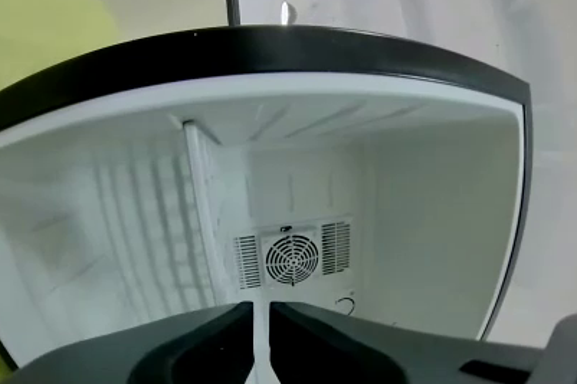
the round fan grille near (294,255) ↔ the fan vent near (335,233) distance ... 7.4 cm.
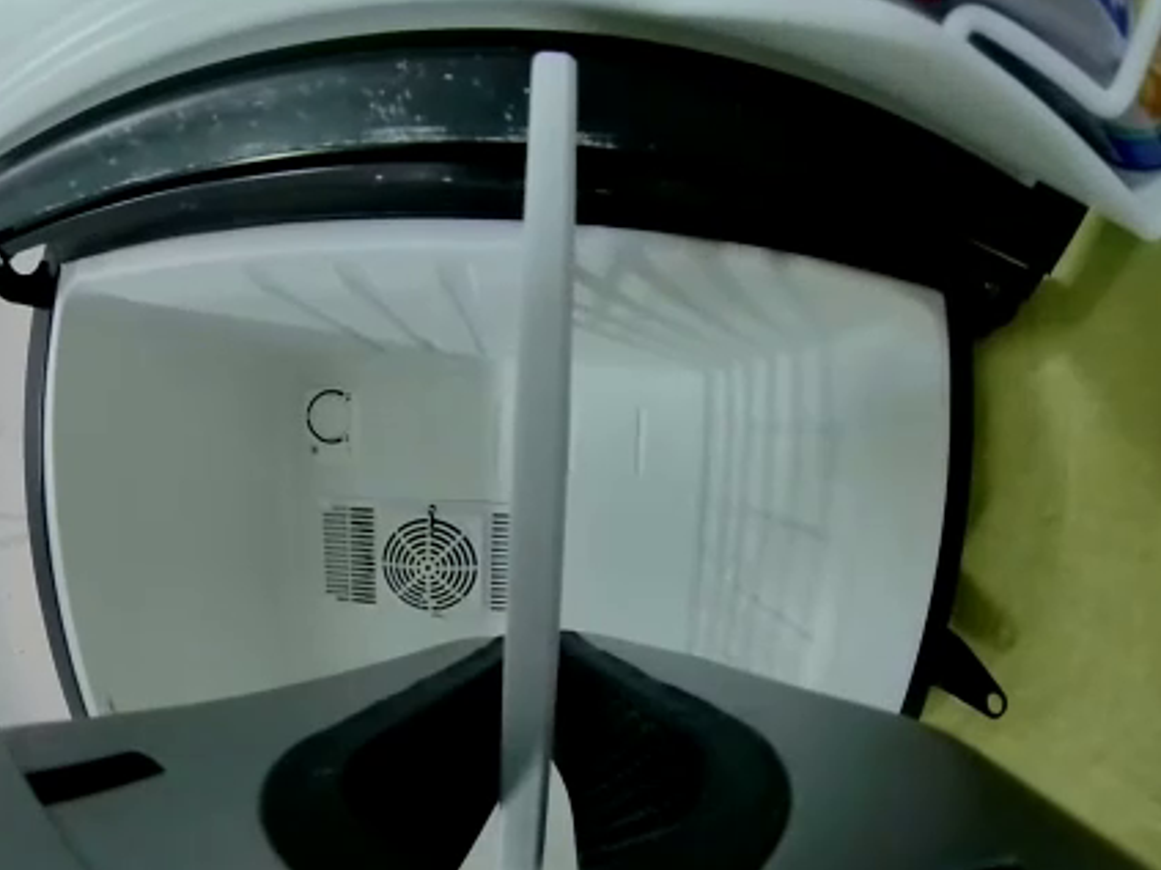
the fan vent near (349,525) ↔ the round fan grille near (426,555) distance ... 7.3 cm.
